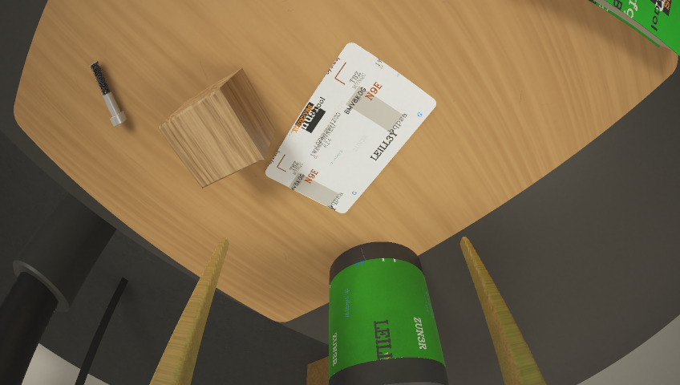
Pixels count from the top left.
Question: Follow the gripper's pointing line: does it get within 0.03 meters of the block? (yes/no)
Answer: No.

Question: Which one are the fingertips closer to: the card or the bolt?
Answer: The card.

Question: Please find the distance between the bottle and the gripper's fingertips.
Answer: Roughly 0.075 meters.

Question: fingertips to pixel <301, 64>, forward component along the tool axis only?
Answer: Roughly 0.072 meters.

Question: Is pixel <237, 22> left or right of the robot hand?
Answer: Left.

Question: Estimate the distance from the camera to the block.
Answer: Roughly 0.118 meters.

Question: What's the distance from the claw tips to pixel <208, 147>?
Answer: Roughly 0.069 meters.

